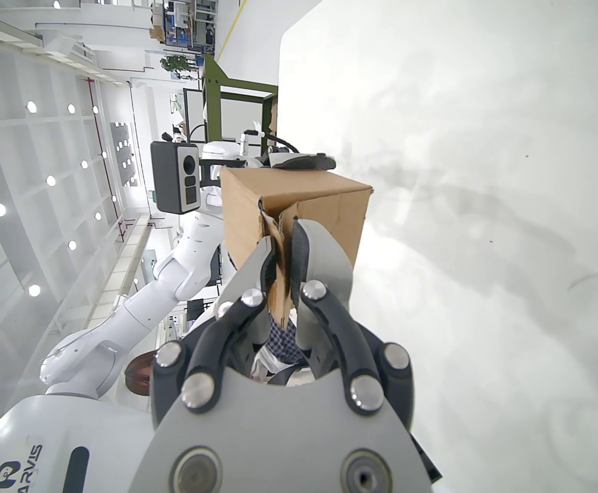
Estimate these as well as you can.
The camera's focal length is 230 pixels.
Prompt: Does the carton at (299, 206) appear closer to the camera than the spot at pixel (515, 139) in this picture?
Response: Yes.

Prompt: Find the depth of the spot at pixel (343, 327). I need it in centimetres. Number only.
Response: 7.2

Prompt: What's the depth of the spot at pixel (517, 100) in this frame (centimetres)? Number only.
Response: 15.2

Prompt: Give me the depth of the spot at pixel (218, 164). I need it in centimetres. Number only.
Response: 28.2

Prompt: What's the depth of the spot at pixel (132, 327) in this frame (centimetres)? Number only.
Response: 46.3

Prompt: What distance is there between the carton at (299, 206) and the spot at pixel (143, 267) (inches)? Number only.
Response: 255.9

